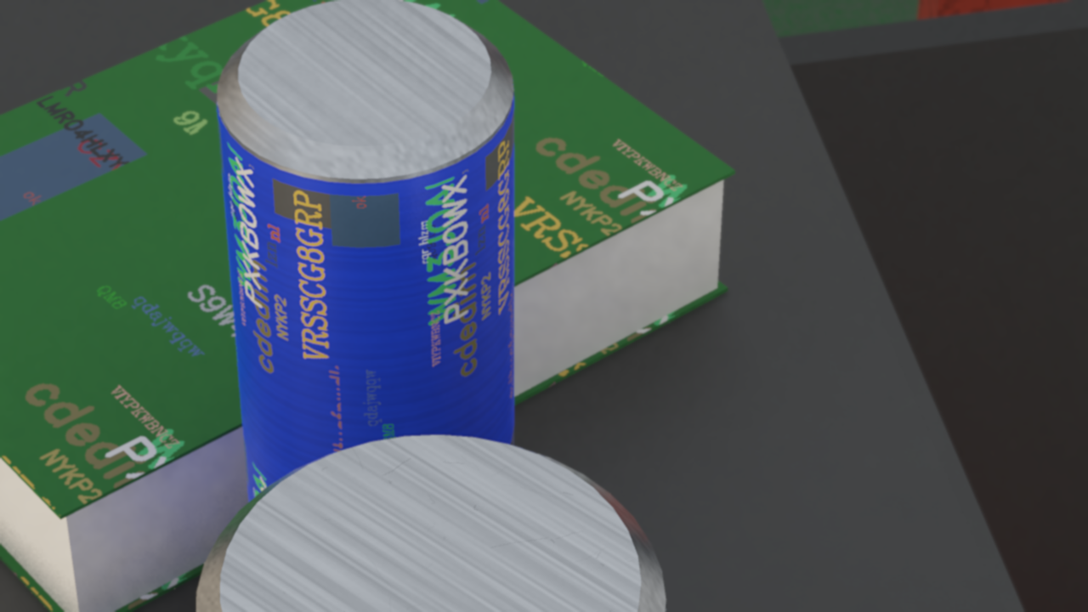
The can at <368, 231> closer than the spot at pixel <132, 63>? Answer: yes
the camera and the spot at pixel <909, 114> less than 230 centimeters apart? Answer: yes
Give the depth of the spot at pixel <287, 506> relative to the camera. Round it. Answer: around 48 centimeters
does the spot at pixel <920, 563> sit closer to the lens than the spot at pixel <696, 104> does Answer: yes
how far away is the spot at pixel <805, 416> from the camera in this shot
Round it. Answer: around 66 centimeters
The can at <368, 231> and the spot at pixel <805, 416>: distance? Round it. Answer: around 17 centimeters
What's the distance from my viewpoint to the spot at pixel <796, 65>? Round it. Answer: around 121 centimeters
